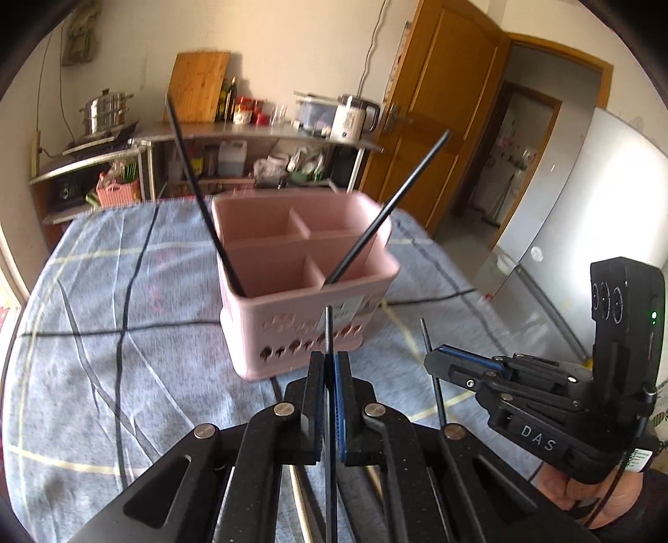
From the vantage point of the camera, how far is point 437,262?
456mm

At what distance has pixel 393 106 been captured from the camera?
3.499 feet

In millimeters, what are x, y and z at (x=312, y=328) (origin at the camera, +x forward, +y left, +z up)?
(213, 15, -31)

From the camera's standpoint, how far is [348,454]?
0.221ft

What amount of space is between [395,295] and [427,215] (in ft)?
5.35

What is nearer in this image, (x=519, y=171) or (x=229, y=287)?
(x=229, y=287)

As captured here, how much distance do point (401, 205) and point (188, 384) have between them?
1660 mm

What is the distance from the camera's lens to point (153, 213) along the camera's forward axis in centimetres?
36.6

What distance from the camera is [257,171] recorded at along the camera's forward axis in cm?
130.0

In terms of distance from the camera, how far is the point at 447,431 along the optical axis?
68mm

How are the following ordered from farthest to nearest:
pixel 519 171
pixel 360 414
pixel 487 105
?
pixel 519 171, pixel 487 105, pixel 360 414

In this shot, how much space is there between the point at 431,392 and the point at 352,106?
119.0cm

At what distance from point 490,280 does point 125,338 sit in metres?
2.46

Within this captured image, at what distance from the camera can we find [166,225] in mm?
351

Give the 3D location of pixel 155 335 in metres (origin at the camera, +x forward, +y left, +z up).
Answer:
(0.220, 0.182, -0.045)

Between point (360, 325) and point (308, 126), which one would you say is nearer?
point (360, 325)

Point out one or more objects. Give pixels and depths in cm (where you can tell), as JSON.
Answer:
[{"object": "black chopstick", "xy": [329, 329]}, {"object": "wooden door", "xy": [439, 104], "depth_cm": 109.5}, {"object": "pink utensil caddy", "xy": [292, 301], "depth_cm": 17.1}, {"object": "steel shelf", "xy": [250, 133], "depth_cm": 92.4}]

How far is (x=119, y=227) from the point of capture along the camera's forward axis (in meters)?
0.32
